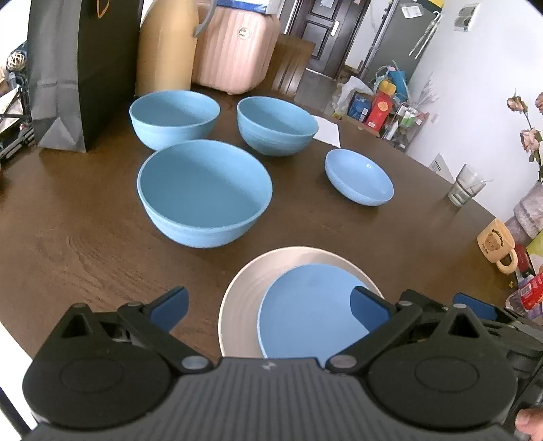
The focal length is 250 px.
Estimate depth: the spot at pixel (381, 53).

roughly 2214 millimeters

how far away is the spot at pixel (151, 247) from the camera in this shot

roughly 275 millimeters

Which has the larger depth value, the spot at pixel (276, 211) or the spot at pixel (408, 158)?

the spot at pixel (408, 158)

